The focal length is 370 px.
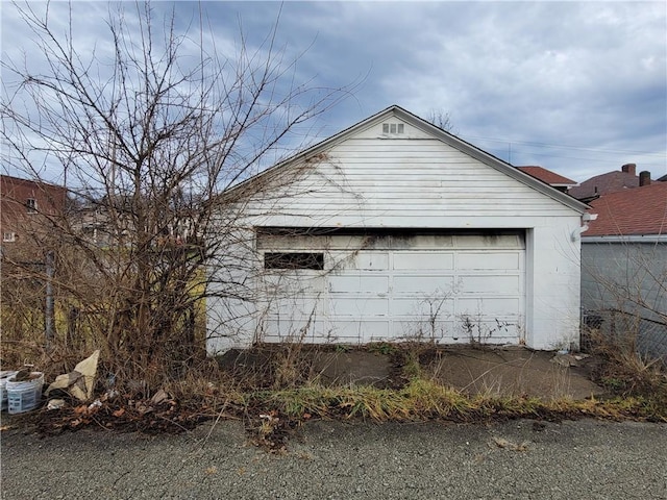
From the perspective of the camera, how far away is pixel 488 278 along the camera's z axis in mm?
7195

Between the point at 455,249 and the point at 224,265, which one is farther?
the point at 455,249

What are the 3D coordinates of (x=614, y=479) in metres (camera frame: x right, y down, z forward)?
(2.23, 1.83, 2.92)

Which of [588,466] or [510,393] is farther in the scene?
[510,393]

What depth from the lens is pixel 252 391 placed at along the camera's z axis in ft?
13.9

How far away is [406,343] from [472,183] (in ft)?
10.8

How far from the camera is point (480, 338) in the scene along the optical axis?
7098 millimetres

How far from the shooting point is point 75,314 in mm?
4441

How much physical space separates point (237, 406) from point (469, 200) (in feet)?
17.7

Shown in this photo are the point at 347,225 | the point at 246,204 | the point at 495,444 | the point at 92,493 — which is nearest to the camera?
the point at 92,493

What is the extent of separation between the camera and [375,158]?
22.9 ft

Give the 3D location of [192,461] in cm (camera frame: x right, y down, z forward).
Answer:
(-117, 176, 304)

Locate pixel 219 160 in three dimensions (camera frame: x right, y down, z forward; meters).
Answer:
(-1.37, -1.07, 4.40)

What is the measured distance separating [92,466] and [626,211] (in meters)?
11.8

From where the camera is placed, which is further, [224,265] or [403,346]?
[403,346]

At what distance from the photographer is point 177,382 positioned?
4.14 meters

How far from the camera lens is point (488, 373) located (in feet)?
17.9

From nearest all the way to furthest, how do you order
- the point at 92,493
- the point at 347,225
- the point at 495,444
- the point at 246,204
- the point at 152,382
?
the point at 92,493, the point at 495,444, the point at 152,382, the point at 246,204, the point at 347,225

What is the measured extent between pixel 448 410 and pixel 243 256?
3104mm

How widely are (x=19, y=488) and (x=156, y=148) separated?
10.8ft

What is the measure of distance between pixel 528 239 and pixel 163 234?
253 inches

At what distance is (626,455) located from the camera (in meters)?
3.25

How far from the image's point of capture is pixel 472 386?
4820 mm
